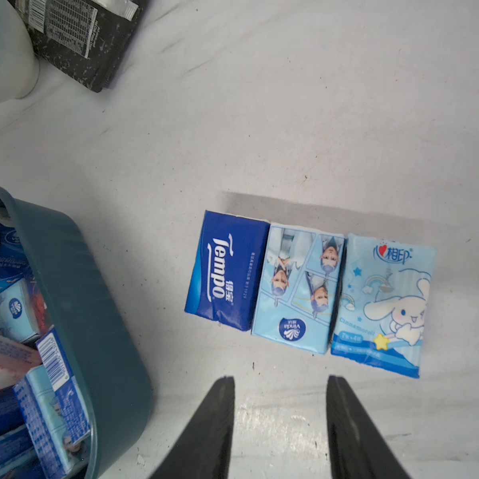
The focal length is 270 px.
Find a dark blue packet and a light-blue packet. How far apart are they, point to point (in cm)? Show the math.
Dark blue packet: pixel (222, 293), depth ≈ 18.7 cm
Light-blue packet: pixel (390, 270), depth ≈ 15.9 cm
Gap across the image ≈ 10.7 cm
Depth gap = 18.7 − 15.9 = 2.8 cm
Distance = √(gap across the image² + depth gap²) = √(10.7² + 2.8²) = 11.1 cm
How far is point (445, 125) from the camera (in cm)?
18.6
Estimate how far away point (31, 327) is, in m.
0.241
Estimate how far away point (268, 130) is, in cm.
22.3
